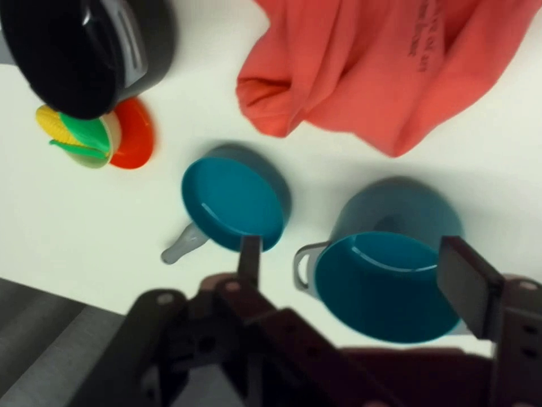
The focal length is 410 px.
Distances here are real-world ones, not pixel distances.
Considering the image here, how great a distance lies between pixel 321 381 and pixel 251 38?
0.305m

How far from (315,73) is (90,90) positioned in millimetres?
196

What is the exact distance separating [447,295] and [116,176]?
0.417 metres

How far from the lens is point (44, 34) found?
1.115ft

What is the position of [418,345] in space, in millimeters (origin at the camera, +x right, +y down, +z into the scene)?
(146, 141, 411)

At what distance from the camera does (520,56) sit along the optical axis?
10.57 inches

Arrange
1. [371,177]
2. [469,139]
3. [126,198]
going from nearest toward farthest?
[469,139]
[371,177]
[126,198]

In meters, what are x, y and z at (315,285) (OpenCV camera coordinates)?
(0.036, 0.066, 0.334)

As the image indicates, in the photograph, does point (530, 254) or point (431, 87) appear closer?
point (431, 87)

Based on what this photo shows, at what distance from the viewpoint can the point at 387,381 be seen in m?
0.086

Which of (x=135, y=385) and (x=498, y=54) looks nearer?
(x=135, y=385)

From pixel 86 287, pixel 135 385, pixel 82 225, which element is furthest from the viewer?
pixel 86 287

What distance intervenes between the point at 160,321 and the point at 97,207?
472mm

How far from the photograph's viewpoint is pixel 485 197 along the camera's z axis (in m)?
0.328

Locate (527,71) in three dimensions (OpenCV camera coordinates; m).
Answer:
(0.167, -0.086, 0.272)

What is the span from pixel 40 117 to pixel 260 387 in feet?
1.265

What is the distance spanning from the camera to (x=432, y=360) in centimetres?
9.3

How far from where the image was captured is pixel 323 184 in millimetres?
380

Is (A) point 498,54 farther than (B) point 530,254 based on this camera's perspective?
No

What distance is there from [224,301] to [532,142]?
277 mm

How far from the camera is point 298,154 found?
0.373m

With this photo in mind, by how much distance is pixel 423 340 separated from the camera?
1.107 ft

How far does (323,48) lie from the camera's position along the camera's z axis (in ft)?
0.861
